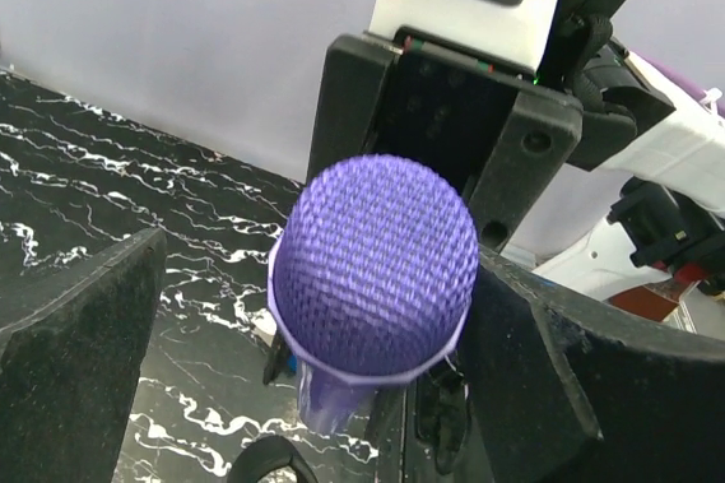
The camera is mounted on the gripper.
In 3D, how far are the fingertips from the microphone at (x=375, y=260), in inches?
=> Approximately 2.2 in
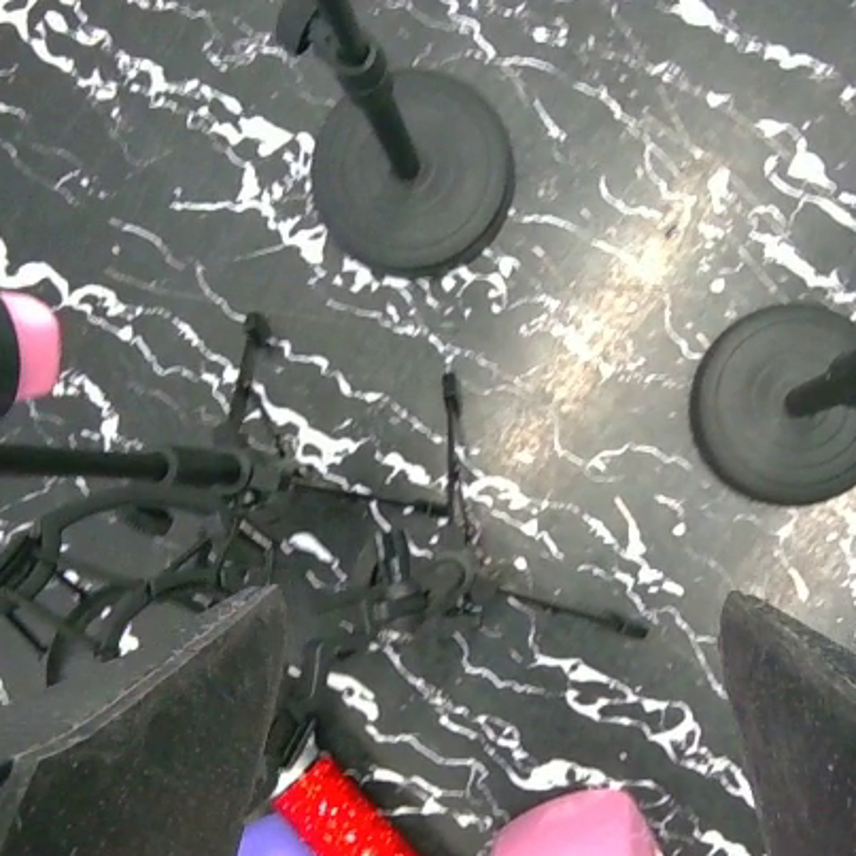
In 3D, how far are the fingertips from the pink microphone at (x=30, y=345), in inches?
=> Approximately 4.0 in
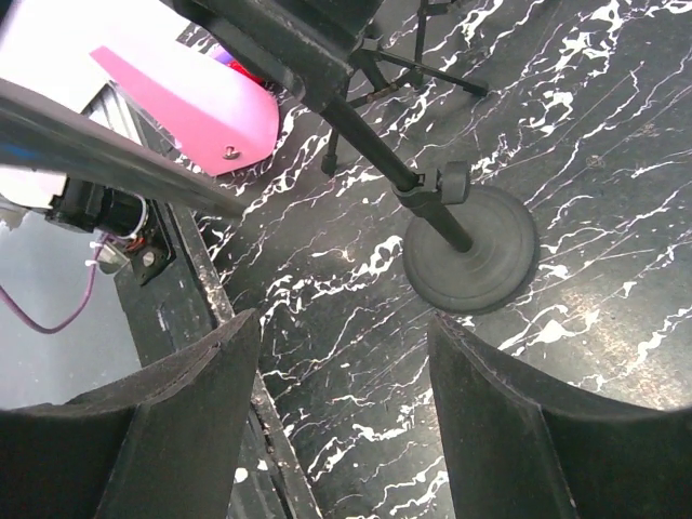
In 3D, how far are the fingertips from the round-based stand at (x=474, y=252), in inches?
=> Approximately 9.0 in
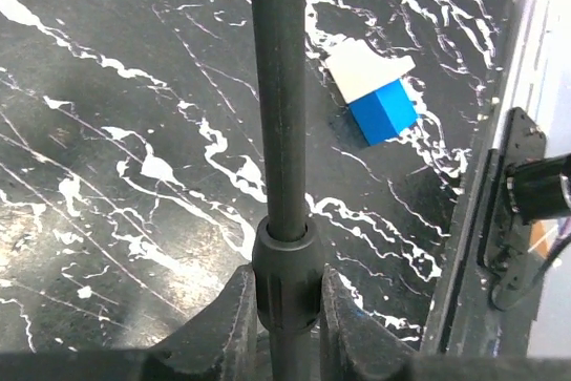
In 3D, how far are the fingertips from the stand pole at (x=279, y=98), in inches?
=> Approximately 2.8 in
